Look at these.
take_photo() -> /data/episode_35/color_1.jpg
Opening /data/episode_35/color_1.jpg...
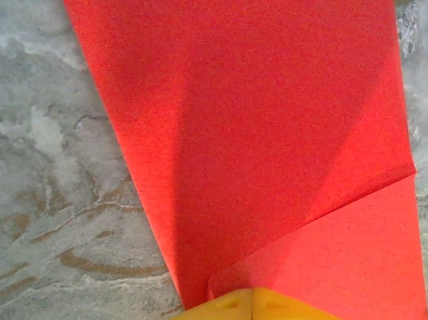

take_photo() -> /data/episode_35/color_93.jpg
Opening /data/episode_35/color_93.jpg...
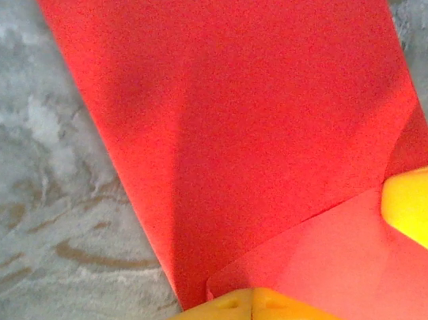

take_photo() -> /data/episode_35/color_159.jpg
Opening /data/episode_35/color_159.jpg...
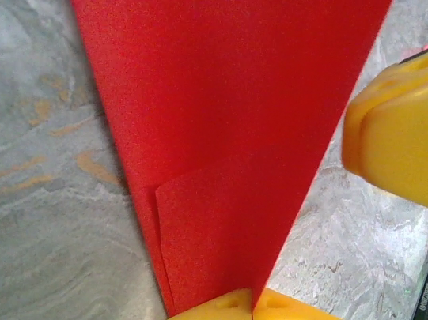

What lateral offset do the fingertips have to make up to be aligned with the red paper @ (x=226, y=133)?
About 0.3 in left.
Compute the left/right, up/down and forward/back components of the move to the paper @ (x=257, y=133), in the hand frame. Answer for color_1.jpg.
0.1 in right, 1.9 in up and 0.6 in forward in the hand's frame.
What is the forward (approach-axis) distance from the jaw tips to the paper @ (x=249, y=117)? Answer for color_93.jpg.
It's 0.6 in.
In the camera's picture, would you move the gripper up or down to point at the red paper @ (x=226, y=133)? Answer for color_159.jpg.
Up, in the image.
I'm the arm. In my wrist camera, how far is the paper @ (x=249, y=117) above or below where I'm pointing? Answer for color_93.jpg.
Roughly 2.1 in up.
